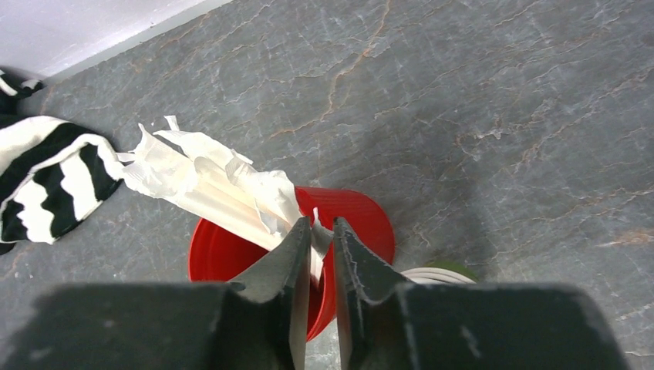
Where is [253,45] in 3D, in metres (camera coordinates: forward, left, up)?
(0.398, 0.086, 0.169)

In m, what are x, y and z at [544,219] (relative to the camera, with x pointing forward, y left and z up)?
(0.268, -0.178, -0.027)

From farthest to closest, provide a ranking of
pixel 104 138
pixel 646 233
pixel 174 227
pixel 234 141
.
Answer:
1. pixel 104 138
2. pixel 174 227
3. pixel 234 141
4. pixel 646 233

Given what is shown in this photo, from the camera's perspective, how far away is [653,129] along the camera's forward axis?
0.244m

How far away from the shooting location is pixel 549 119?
10.64 inches

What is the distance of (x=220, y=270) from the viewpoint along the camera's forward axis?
0.237 m

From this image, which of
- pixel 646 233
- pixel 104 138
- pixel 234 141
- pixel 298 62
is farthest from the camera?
pixel 104 138

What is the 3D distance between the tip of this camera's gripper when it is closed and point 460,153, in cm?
19.7

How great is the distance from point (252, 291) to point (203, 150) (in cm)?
10.2

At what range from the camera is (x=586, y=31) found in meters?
0.263

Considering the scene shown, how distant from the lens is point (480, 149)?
0.290m

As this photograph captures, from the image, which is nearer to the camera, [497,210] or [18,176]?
[497,210]

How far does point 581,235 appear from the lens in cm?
25.8

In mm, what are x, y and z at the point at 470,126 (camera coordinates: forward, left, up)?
(295, -129, 53)

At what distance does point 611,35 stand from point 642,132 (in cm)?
7.9

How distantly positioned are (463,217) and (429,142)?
7.5cm

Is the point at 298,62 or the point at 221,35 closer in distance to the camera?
the point at 298,62

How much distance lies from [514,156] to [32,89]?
0.769 m

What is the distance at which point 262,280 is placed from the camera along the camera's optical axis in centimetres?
7.9

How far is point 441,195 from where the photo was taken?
302 millimetres

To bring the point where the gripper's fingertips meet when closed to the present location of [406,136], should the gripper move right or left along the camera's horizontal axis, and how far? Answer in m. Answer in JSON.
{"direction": "right", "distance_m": 0.079}

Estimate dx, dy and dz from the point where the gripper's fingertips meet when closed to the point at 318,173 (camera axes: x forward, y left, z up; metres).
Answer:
(0.205, 0.006, 0.031)

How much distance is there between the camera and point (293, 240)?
0.112 metres

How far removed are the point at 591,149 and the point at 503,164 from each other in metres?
0.062

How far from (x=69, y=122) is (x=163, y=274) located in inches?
12.08

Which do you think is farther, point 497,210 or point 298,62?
point 298,62

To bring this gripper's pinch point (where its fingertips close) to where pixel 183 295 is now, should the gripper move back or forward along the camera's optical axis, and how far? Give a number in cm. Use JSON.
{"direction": "back", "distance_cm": 11.6}
